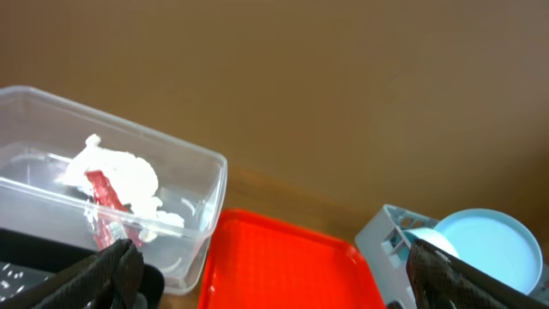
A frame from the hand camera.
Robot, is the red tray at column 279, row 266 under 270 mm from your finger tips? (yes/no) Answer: No
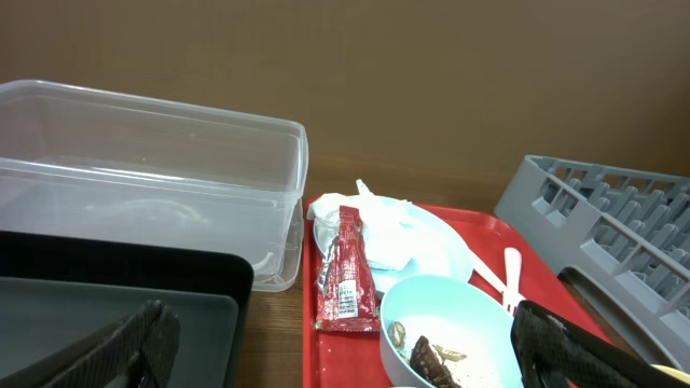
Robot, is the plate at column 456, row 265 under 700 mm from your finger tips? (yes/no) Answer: Yes
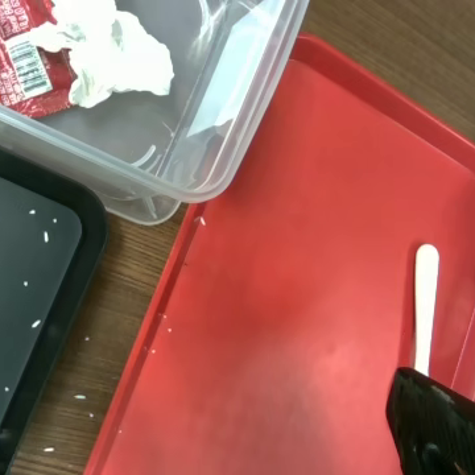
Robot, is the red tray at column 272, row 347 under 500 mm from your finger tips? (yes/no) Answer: Yes
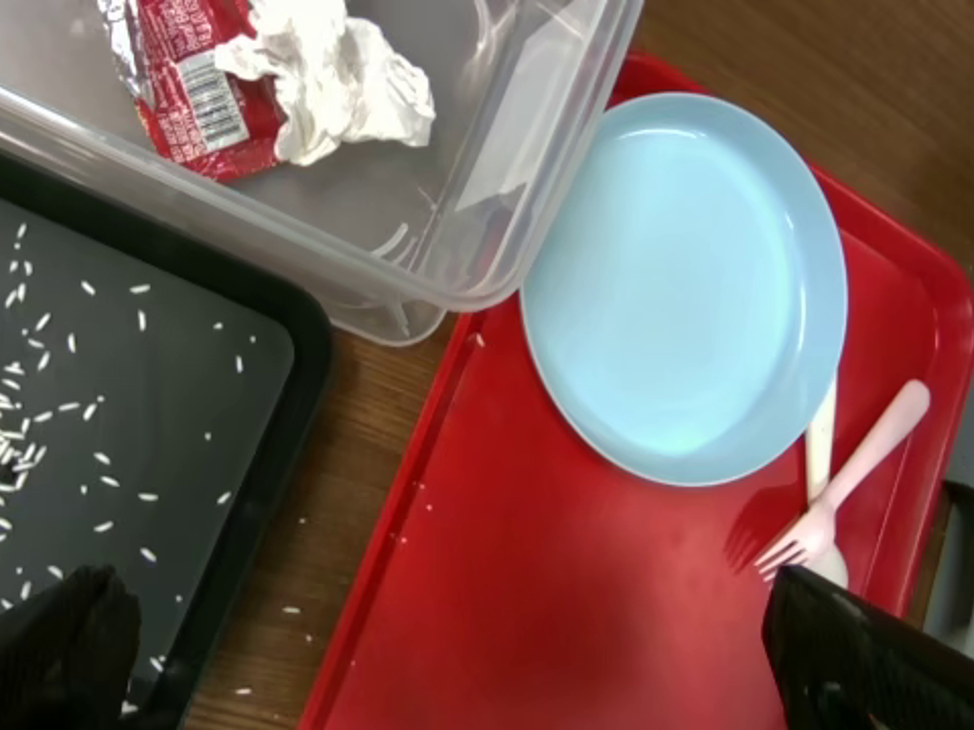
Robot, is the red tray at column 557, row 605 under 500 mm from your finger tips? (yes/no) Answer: Yes
